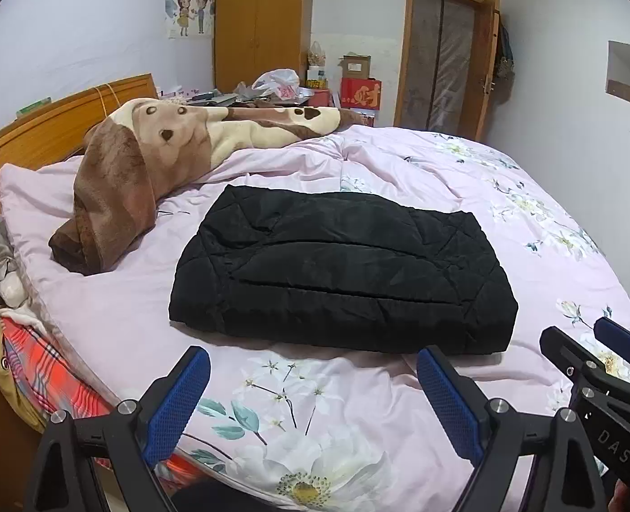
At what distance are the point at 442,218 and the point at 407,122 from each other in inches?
120.70

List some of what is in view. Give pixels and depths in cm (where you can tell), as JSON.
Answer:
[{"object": "wardrobe", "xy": [262, 19]}, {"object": "door", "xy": [449, 59], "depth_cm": 196.3}, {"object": "black quilted jacket", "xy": [341, 266], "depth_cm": 30.7}, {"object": "pink floral bedspread", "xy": [363, 406], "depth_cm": 25.0}, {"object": "wooden headboard", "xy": [48, 122]}, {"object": "plaid cloth", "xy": [44, 361]}]

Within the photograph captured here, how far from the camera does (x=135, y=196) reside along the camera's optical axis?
447 mm

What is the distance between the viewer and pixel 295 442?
0.210 meters

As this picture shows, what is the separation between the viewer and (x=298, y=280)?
0.987 feet

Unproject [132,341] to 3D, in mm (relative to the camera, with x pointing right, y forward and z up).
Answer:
(-234, 285, -106)

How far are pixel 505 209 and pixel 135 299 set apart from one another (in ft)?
2.736

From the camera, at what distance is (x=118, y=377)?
0.241m

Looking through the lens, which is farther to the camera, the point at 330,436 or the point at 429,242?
the point at 429,242

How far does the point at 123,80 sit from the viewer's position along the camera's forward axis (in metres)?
0.916

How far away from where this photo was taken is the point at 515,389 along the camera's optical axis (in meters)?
0.258

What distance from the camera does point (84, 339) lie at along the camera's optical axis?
0.265 meters

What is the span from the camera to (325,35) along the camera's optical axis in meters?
2.165

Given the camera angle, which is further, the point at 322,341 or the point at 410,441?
the point at 322,341

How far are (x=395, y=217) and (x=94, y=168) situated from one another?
1.866ft

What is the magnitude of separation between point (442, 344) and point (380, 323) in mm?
82

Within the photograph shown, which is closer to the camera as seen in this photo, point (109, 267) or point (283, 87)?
point (109, 267)

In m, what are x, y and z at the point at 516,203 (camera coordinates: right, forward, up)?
(0.569, 0.624, 0.155)
